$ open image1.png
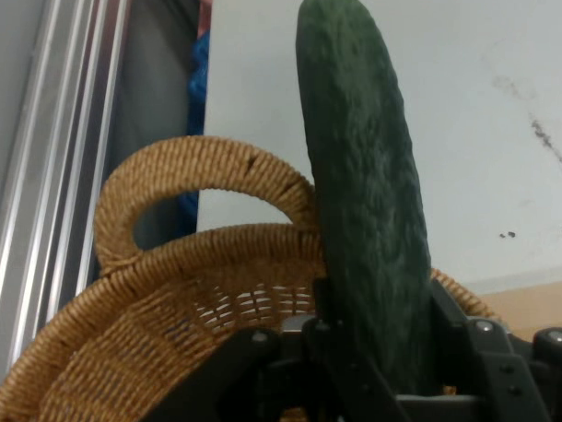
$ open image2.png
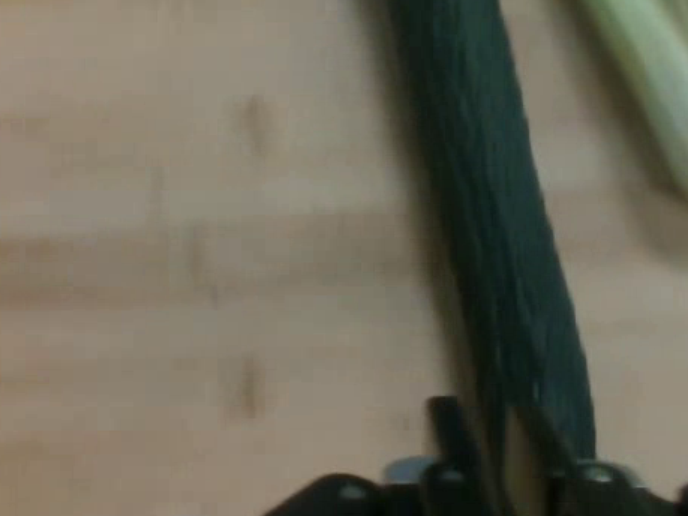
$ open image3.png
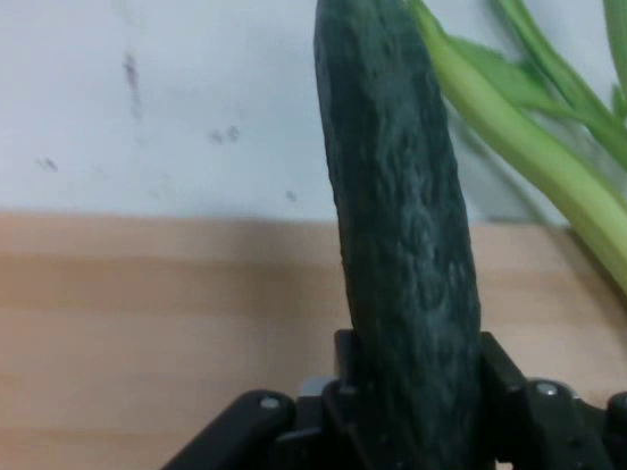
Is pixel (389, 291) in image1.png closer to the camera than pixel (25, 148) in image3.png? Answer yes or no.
yes
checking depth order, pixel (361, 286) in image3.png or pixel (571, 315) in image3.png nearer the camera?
pixel (361, 286) in image3.png
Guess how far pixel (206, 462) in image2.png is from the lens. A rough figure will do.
31cm
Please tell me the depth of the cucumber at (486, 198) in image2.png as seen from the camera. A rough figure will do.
29cm
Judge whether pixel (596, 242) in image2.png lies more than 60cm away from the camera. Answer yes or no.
no
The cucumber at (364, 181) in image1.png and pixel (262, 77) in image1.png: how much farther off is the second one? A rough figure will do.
24cm
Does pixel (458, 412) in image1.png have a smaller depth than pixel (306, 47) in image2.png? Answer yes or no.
yes
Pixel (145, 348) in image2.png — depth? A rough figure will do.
32cm
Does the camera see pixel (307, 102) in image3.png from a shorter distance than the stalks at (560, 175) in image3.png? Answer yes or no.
no
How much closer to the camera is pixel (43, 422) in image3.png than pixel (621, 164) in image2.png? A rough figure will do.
6cm
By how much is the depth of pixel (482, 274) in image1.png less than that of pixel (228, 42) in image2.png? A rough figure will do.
5cm
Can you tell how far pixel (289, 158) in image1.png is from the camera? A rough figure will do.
35cm
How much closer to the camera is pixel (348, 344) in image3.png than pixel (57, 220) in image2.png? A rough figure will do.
18cm
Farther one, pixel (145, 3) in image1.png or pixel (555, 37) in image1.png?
pixel (145, 3) in image1.png
